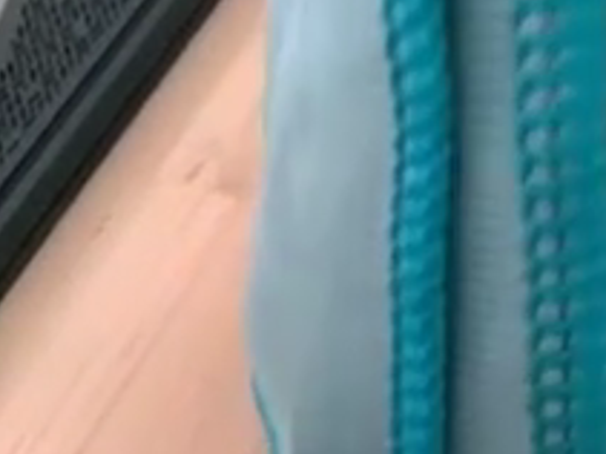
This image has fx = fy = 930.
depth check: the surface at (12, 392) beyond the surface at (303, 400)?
yes
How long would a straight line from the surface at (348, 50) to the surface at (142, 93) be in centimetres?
around 29.1 centimetres
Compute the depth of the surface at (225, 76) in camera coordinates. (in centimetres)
around 36.6 centimetres
